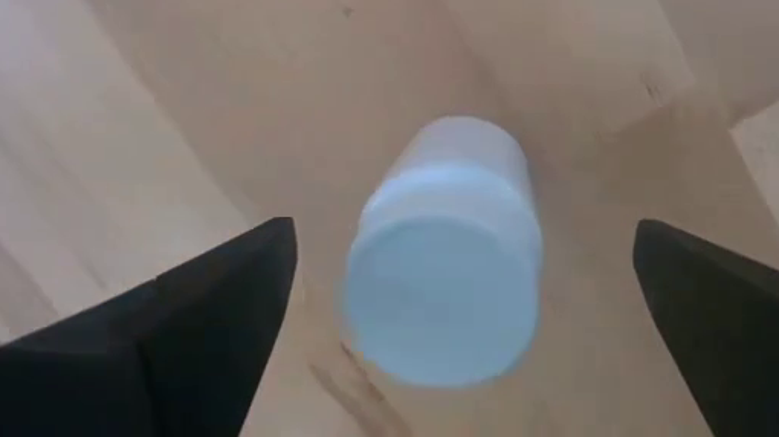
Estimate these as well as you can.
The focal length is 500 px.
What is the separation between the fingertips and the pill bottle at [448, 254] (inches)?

around 1.0 inches

